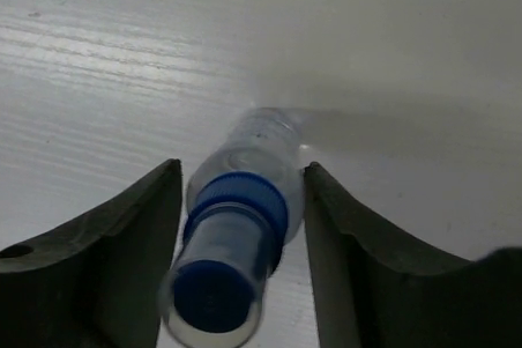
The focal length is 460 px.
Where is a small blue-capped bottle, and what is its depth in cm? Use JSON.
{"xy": [229, 238], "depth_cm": 7.9}
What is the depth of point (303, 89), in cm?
19.3
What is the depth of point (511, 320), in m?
0.033
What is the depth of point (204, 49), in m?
0.194
